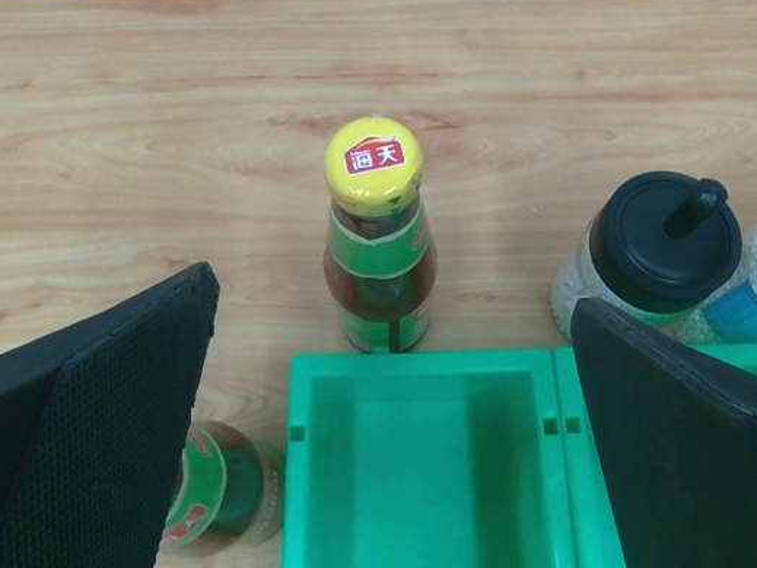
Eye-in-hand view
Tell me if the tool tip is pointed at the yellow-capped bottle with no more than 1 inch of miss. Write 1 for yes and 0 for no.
0
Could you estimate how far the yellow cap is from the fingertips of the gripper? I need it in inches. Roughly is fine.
~3 inches
